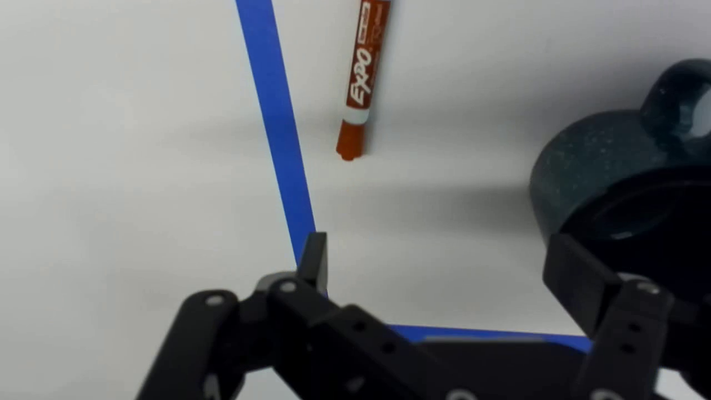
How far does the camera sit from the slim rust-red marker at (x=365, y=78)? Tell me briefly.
Close to 24.9 centimeters.

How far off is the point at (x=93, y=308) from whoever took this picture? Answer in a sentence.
I'd estimate 43.5 centimeters.

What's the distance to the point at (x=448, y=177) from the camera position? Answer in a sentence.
It's about 28.1 centimeters away.

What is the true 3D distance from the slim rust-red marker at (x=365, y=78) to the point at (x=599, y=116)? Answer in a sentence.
My estimate is 13.9 centimeters.

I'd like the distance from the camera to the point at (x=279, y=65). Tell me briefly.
About 26.4 centimeters from the camera.

